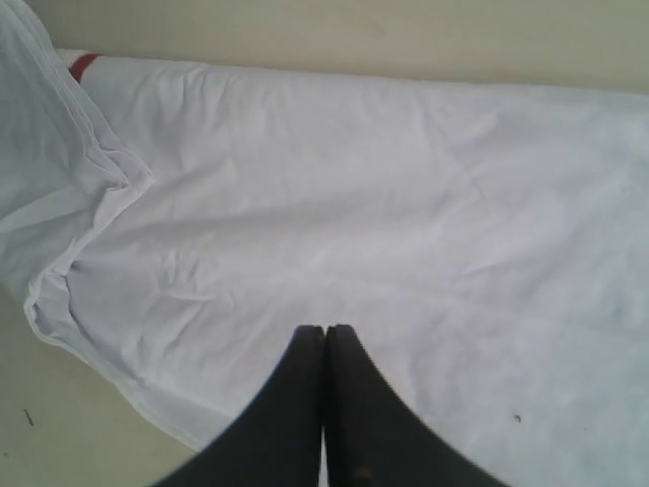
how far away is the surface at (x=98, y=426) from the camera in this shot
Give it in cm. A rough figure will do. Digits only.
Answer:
31
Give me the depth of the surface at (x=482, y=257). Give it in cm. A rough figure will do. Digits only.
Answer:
24
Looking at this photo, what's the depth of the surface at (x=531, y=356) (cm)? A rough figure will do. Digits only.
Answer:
22
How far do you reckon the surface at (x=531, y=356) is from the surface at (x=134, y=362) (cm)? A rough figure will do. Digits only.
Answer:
22
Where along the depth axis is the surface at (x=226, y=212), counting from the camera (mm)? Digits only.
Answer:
288
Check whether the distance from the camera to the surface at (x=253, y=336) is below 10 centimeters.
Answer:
no
